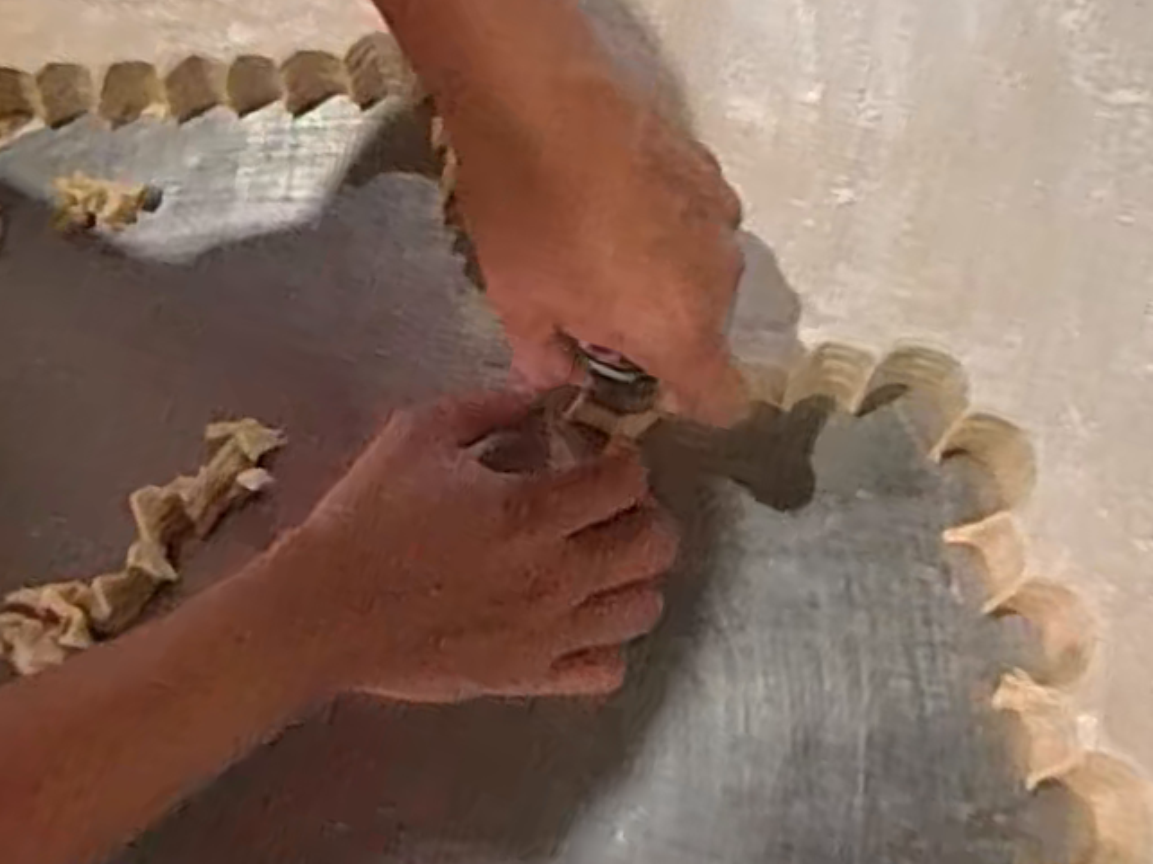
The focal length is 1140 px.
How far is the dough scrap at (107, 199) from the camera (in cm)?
54.0
